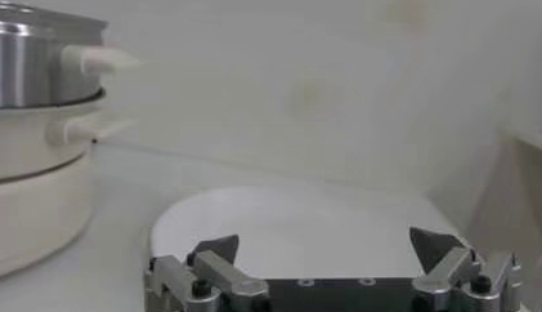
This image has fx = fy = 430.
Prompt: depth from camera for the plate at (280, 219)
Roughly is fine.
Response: Roughly 0.56 m.

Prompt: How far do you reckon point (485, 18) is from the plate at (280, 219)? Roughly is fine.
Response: Approximately 0.53 m.

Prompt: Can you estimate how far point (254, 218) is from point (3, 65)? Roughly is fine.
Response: Straight line: 0.32 m.

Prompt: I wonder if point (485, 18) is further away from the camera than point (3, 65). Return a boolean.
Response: True

